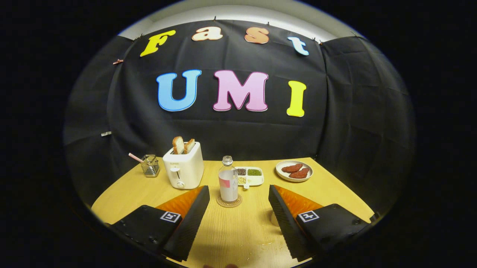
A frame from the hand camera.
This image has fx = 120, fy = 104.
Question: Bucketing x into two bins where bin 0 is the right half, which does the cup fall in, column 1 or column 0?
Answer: Column 1.

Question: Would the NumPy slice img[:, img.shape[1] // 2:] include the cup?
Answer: No.

